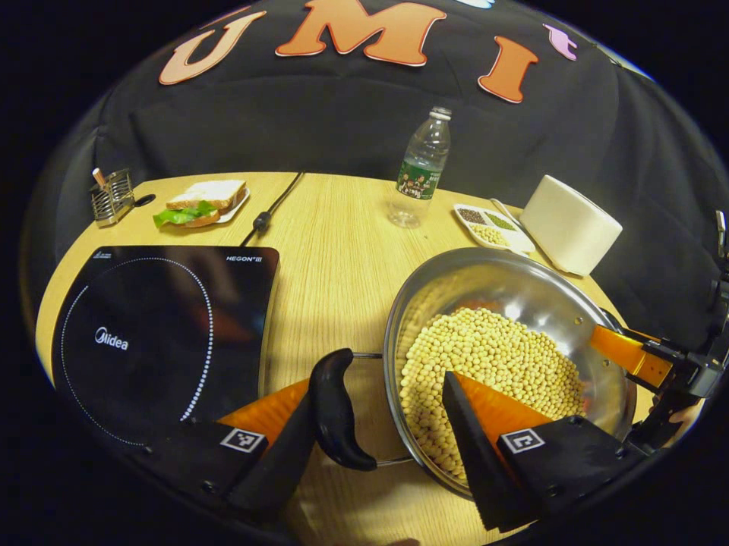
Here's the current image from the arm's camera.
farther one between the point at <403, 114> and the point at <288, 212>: The point at <403, 114>.
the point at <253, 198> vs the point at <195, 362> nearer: The point at <195, 362>.
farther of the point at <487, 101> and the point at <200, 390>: The point at <487, 101>.
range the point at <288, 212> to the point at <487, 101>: 514 millimeters.
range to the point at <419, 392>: 165 millimeters.
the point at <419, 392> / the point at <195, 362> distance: 165 millimeters.
